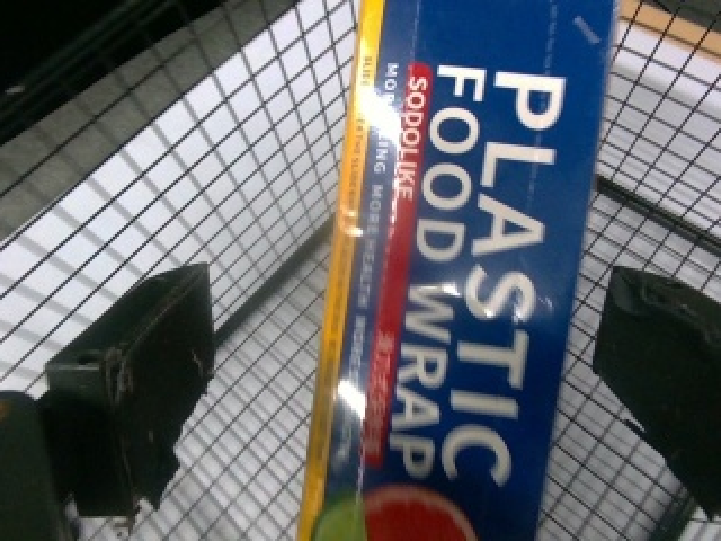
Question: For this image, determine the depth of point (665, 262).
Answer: ~24.2 cm.

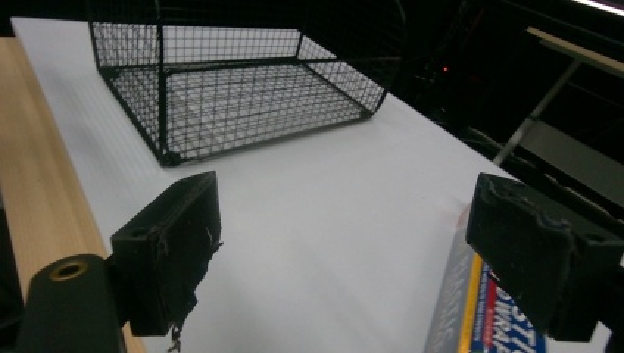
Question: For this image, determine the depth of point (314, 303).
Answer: ~23.9 cm.

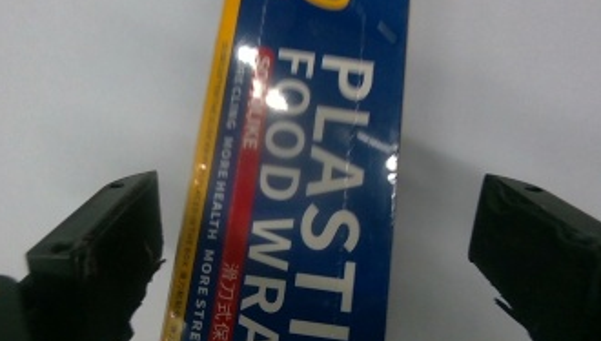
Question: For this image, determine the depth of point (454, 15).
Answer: ~17.0 cm.

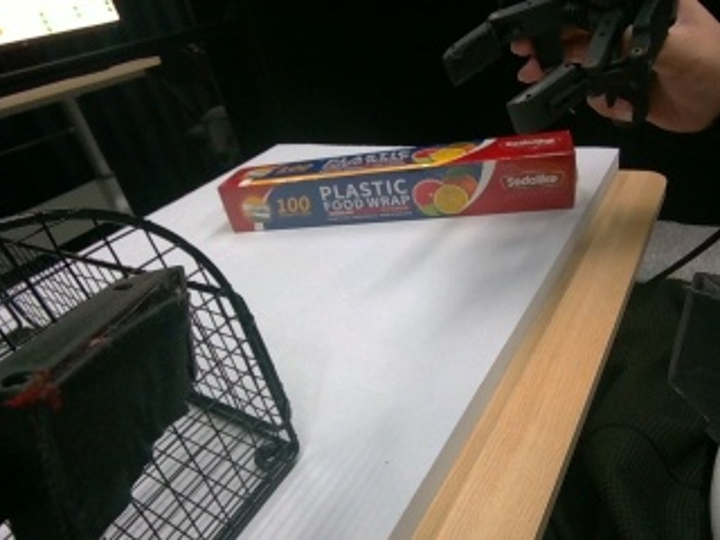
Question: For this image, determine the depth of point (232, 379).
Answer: ~32.2 cm.

